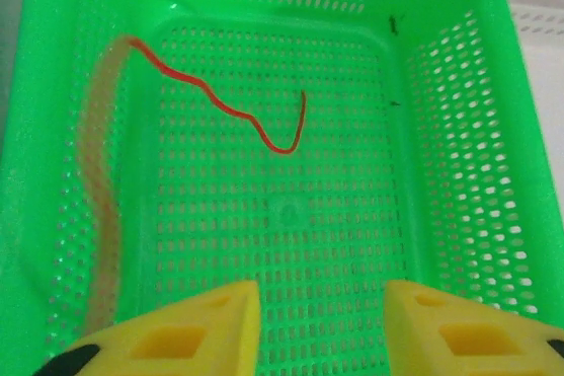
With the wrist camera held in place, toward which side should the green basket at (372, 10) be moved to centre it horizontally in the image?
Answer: left
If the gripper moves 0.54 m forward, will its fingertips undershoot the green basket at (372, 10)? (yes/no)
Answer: no
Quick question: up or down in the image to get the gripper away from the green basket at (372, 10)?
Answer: down
